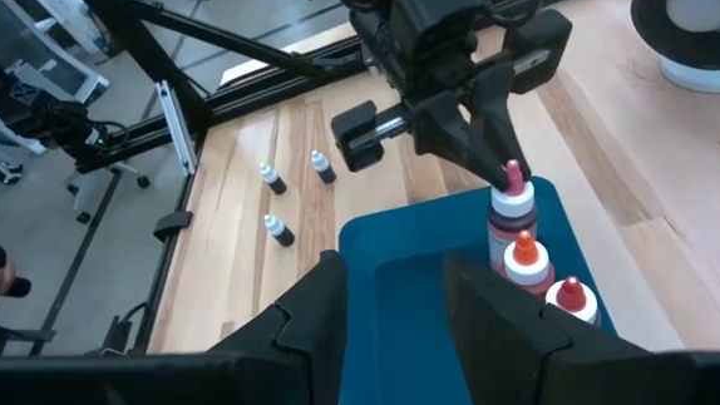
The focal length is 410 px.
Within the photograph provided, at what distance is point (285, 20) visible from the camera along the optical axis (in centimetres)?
296.4

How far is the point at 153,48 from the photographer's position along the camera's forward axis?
1.933 feet

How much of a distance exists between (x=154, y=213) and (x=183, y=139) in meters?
1.588

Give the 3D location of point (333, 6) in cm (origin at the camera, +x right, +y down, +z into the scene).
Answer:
(-19.2, -137.9, 283.4)

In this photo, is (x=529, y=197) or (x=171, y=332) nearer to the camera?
(x=529, y=197)

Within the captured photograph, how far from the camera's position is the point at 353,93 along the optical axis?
62.1cm

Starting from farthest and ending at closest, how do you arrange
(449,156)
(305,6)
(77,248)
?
(305,6)
(77,248)
(449,156)

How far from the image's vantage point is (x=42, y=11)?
3377 millimetres

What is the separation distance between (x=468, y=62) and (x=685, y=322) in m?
0.247

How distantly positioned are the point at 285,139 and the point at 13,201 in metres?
3.050

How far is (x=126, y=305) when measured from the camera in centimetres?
171.6

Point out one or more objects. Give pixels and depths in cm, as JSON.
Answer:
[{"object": "pink-tipped bottle", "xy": [511, 205], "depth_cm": 27.0}]

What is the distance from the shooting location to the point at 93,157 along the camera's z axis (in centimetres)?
73.9

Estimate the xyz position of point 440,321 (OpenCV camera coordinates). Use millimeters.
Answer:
(71, 105, 361)

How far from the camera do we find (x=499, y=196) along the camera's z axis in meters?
0.275

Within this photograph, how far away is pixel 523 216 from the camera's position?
0.272 m

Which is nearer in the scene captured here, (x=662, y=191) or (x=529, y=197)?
(x=529, y=197)

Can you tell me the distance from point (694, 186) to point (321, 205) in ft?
1.208
